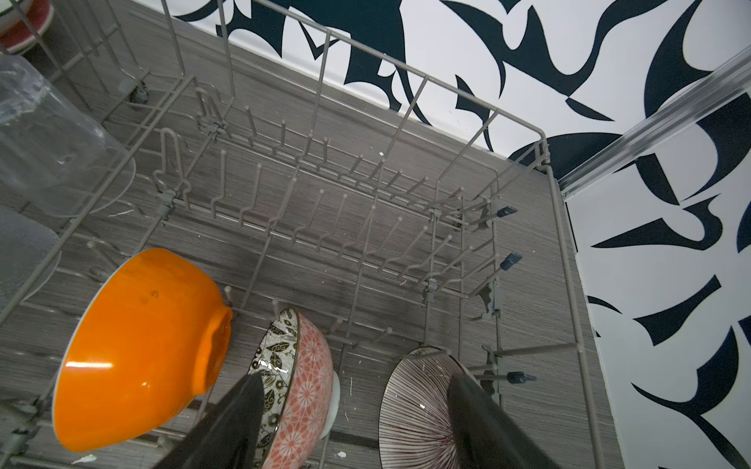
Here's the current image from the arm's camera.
**Question:** From the tips of the fingers, how far is it to the orange bowl near column 137, row 348 in metres? Number only.
**Answer:** 0.127

**Question:** Along the tool's pointing axis, how far past the tip is the floral bowl near column 300, row 378 in metres? Number only.
**Answer:** 0.044

**Question:** need to line the fingers up with the floral bowl near column 300, row 378, which way, left or right?
**Answer:** left

